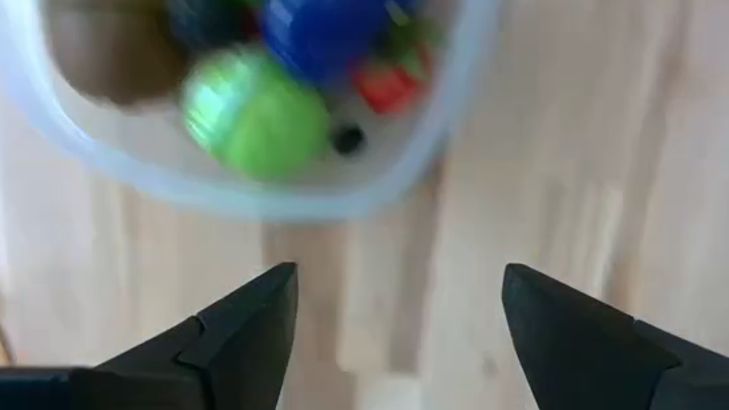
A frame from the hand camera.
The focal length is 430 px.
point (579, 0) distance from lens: 7.4 in
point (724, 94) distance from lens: 7.6 in
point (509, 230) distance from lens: 8.4 in
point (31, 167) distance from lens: 8.6 in
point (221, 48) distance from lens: 6.1 in
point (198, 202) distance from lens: 8.6 in
